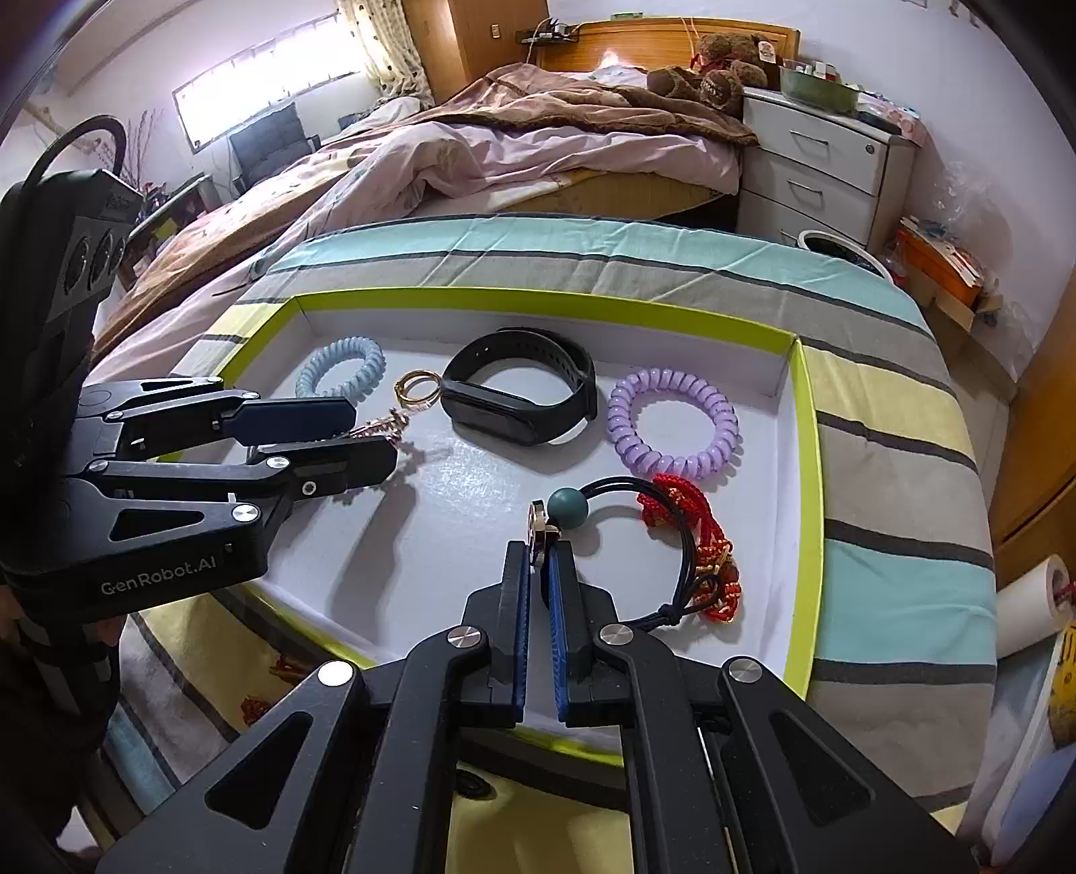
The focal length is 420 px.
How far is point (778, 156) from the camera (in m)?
0.696
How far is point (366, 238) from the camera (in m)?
0.323
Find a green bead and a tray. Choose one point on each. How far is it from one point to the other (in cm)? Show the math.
Green bead: at (565, 508), depth ≈ 13.0 cm
Tray: at (378, 569), depth ≈ 13.9 cm
Offset across the image ≈ 7.1 cm
Depth offset = 13.9 - 13.0 = 0.9 cm
Total distance = √(offset across the image² + depth offset²) = √(7.1² + 0.9²) = 7.2 cm
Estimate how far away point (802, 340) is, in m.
0.175
